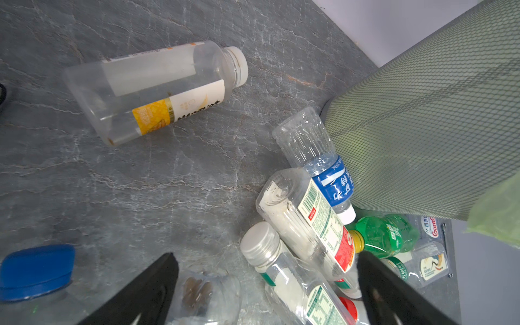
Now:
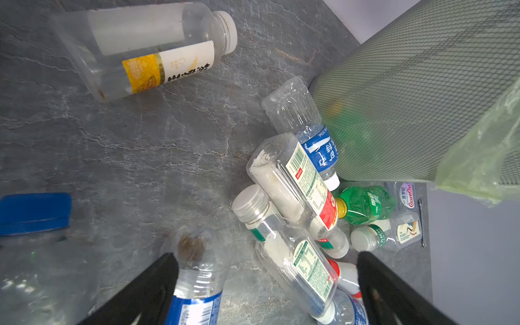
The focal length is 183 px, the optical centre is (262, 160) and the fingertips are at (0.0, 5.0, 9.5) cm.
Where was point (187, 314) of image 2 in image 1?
out of view
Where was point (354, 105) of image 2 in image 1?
[371, 136]
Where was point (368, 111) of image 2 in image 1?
[387, 143]
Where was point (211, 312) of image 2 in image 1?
out of view
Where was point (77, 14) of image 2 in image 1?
[90, 66]
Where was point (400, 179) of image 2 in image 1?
[423, 214]
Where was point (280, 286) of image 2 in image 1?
out of view
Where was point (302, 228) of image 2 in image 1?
[316, 269]
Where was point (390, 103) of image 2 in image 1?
[411, 138]
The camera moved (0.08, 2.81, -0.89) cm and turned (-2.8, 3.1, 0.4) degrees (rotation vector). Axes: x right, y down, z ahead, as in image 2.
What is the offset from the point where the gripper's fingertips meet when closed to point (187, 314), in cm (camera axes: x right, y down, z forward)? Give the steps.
Same point in image 1: out of view, so can't triangulate
Depth by eye ≈ 13.7 cm
Right of the camera ≈ -5.6 cm
Down from the camera ≈ 10.9 cm
From the fingertips = (right, down, depth) − fingertips = (-5.6, 10.9, 13.7) − (0.0, 5.0, 9.5) = (-5.6, 5.9, 4.2) cm
Is that point where the fingertips would close? no
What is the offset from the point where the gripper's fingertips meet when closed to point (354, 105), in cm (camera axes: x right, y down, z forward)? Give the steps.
Same point in image 1: (371, 136)
Lens distortion: small, but non-square pixels can throw off triangulation
Depth by eye ≈ 25.1 cm
Right of the camera ≈ 12.7 cm
Down from the camera ≈ -7.1 cm
From the fingertips = (right, down, depth) − fingertips = (12.7, -7.1, 25.1) − (0.0, 5.0, 9.5) = (12.7, -12.1, 15.6) cm
Is that point where the fingertips would close? no
